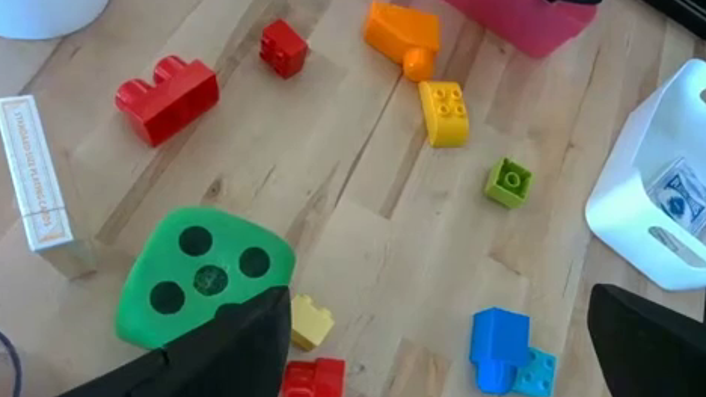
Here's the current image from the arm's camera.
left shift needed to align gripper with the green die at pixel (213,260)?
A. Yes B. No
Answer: A
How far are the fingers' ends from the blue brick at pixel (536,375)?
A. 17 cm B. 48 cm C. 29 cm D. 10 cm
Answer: C
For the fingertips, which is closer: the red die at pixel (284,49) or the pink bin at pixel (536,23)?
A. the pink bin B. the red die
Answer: B
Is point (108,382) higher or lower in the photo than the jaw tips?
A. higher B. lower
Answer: B
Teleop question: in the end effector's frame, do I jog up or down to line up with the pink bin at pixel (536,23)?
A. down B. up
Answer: B
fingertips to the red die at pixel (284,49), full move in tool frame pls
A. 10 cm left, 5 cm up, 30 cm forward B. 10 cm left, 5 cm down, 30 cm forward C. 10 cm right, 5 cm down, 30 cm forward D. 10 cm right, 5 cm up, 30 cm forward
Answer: A
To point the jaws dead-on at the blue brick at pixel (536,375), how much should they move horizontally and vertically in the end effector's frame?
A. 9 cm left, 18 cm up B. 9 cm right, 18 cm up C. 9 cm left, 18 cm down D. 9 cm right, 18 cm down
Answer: D
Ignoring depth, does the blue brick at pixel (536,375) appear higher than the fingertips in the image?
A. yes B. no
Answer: B
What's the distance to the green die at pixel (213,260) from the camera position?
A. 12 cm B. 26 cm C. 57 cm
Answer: B
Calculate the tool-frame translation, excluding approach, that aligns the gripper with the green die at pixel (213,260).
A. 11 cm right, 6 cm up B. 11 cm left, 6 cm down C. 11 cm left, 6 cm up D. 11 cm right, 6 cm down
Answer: B
